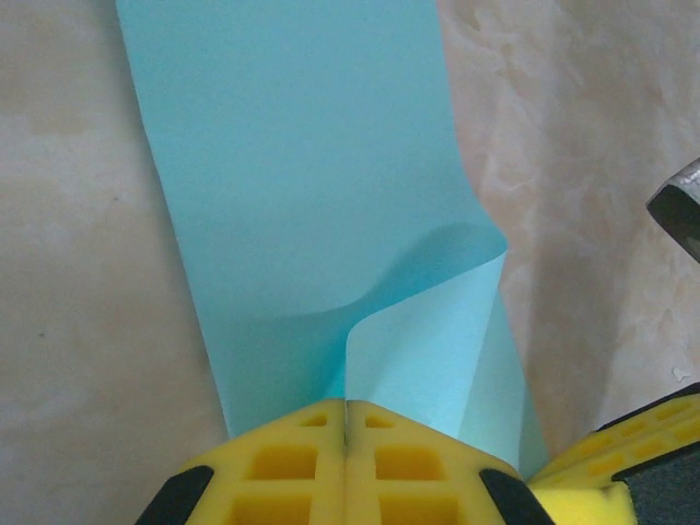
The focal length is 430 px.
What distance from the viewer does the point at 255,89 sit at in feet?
0.353

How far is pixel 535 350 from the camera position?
14.9 centimetres

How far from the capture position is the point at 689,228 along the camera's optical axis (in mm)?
133

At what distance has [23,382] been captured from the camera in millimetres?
75

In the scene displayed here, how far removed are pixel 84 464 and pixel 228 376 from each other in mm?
30

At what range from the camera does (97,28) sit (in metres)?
0.091

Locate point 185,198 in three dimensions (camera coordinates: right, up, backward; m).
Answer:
(-0.035, 0.015, -0.095)

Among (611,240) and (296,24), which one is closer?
(296,24)

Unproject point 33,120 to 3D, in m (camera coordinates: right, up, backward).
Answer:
(-0.060, 0.028, -0.082)

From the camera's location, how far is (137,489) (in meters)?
0.081

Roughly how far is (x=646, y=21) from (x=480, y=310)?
0.769 feet

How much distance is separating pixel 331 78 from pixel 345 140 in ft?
0.060

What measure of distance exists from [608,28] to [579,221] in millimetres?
121

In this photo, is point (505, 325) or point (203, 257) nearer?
point (203, 257)

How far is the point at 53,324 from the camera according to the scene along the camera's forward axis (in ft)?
0.258

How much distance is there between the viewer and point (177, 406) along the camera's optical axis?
0.087 meters

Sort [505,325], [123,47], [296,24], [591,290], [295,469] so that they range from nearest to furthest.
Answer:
[295,469] < [123,47] < [296,24] < [505,325] < [591,290]
